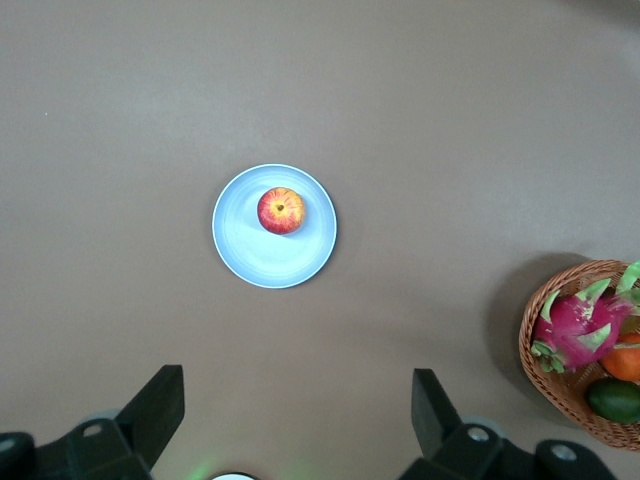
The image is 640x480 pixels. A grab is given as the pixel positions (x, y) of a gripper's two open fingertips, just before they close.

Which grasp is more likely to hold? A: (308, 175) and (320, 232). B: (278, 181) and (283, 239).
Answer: B

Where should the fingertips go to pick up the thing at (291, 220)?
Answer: [[276, 181], [288, 238]]

